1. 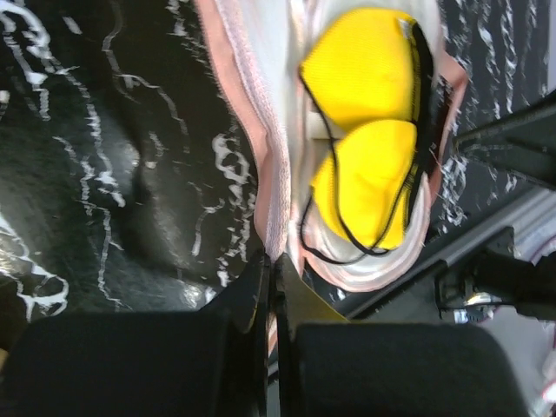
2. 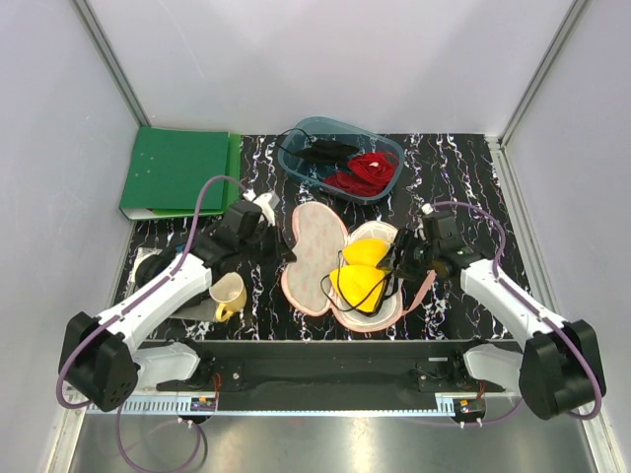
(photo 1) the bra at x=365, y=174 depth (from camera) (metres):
0.300
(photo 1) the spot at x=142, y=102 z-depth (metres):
0.233
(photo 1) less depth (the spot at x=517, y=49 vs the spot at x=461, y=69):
spot at x=461, y=69
